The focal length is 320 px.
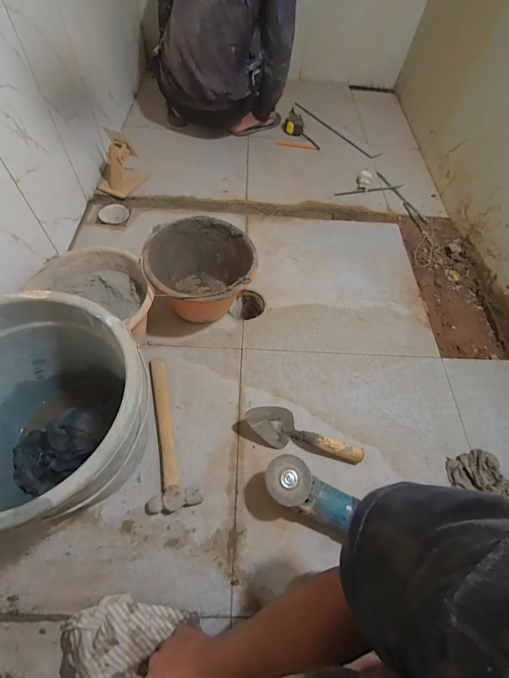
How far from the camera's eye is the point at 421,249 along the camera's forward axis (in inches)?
41.88

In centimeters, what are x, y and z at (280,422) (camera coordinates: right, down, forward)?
(5.5, 17.6, 66.9)

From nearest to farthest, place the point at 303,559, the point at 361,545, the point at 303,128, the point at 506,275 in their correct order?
the point at 361,545
the point at 303,559
the point at 506,275
the point at 303,128

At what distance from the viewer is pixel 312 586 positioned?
0.51 metres

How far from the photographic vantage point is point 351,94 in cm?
166.6

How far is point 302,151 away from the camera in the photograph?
1.28m

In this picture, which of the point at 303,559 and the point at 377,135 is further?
the point at 377,135

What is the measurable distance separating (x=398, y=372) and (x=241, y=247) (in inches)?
19.45

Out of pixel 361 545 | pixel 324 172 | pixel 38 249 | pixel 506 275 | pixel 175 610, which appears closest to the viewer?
pixel 361 545

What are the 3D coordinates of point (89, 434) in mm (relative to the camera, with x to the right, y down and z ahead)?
(-282, 164, 543)

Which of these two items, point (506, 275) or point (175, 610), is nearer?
point (175, 610)

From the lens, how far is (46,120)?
2.576ft

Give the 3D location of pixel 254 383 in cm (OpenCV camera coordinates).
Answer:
(0.1, 10.3, 73.9)

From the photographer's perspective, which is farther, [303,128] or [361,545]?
[303,128]

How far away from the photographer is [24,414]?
61.5 centimetres

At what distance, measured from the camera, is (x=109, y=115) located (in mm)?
1170

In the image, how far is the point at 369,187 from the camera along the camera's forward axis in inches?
47.18

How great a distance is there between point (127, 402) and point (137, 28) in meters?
1.88

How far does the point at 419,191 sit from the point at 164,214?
1.00 meters

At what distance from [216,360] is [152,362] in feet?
0.48

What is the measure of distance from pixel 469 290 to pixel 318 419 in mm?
695

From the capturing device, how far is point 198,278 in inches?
34.91

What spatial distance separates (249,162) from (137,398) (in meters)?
1.12
